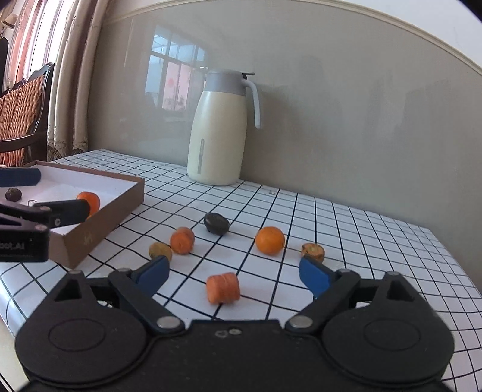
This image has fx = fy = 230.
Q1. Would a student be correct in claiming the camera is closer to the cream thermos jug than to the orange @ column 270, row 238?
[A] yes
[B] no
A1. B

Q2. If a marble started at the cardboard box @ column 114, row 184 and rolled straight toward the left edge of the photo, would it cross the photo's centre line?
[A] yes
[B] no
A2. B

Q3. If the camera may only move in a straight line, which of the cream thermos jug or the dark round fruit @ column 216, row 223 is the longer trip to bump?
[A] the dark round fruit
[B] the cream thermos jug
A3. B

